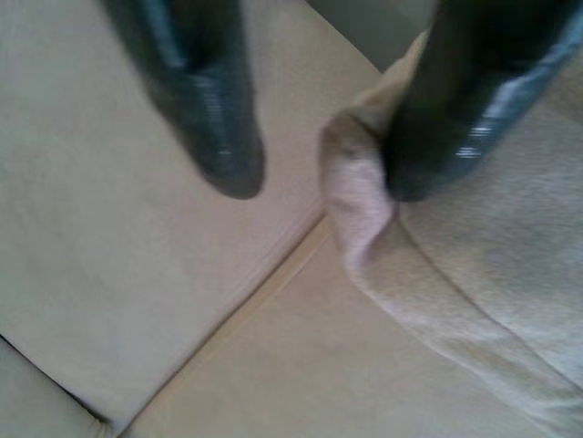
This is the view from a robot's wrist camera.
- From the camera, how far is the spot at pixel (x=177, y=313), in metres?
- 0.365 m
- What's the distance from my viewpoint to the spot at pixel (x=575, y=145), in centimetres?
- 8.8 cm
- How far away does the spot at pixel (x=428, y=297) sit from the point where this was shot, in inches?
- 4.0 in
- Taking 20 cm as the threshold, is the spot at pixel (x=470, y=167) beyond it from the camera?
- no
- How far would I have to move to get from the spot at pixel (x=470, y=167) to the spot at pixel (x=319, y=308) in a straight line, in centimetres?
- 22.9 cm
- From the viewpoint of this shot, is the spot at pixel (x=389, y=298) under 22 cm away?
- yes
